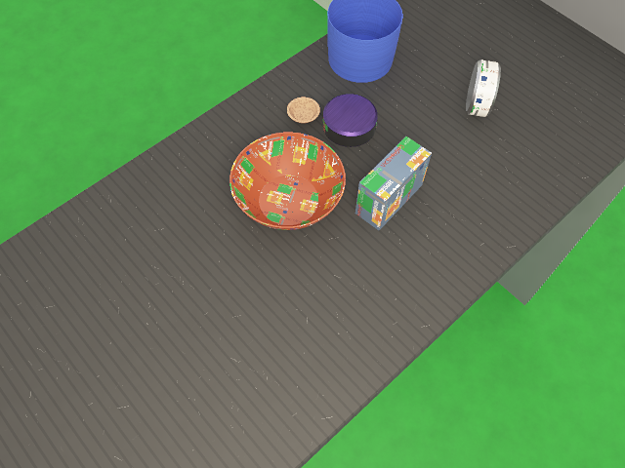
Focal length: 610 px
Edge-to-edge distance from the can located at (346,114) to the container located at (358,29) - 2.1 inches
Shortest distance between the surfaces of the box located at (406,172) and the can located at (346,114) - 2.7 inches
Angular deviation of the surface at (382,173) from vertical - 90°
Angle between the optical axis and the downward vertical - 29°
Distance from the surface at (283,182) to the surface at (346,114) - 5.8 inches
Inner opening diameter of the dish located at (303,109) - 1.8 inches
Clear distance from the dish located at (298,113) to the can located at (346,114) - 0.3 inches
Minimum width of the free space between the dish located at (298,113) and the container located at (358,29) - 3.0 inches
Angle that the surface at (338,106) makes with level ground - 0°
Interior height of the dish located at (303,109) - 0.4 inches
